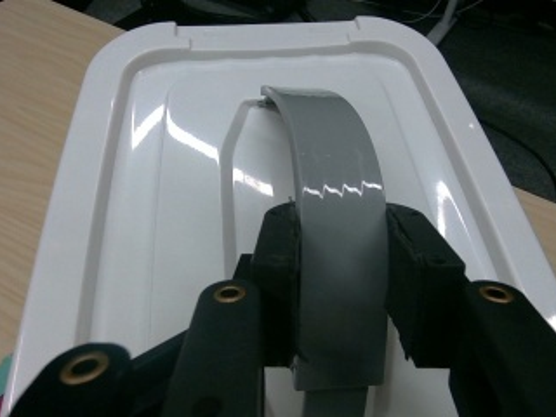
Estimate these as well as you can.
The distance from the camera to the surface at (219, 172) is 8.2 in.
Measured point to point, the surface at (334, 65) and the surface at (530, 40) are 76.7 in apart.
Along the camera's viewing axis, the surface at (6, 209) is 14.2 in out.
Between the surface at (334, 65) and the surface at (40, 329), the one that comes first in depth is the surface at (40, 329).
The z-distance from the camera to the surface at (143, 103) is 9.2 in.
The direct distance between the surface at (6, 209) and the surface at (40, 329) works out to 10.7 in.
